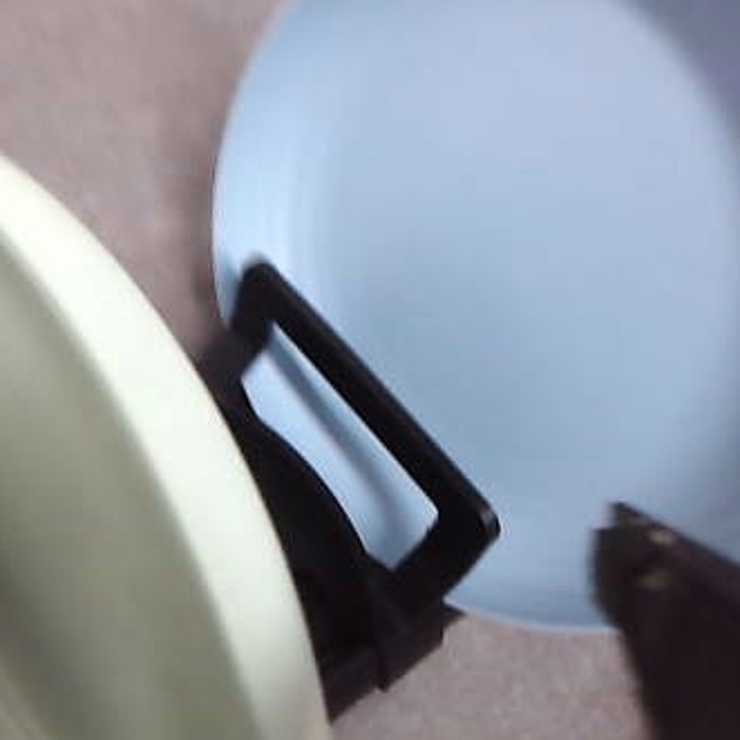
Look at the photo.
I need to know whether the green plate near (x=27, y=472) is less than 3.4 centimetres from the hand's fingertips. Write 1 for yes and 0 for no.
0
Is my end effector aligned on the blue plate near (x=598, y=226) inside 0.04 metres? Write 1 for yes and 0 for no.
0
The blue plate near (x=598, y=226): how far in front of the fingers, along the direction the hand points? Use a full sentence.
To be level with the blue plate near (x=598, y=226), the gripper must still advance 16.9 centimetres.
